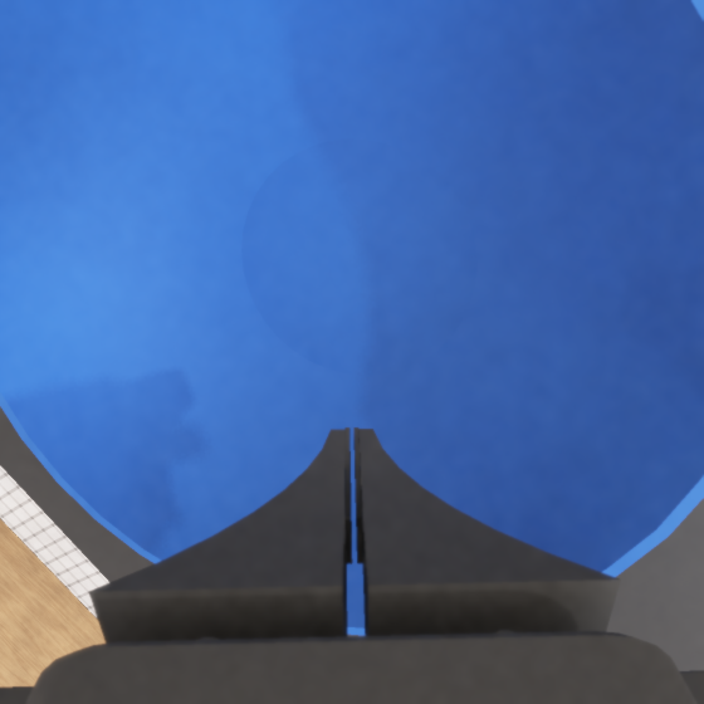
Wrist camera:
Prompt: For pointing straight at the bowl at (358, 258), is the needed shift up or down in the camera frame?
Response: up

Prompt: To line the hand up with the spot at (410, 14), how far left or right, and how far up or down? A rough figure will do.
Response: right 1 inch, then up 3 inches

Prompt: Along the gripper's axis, how far is the spot at (428, 74) ahead of the jaws? A rough figure will do.
Response: 2 inches

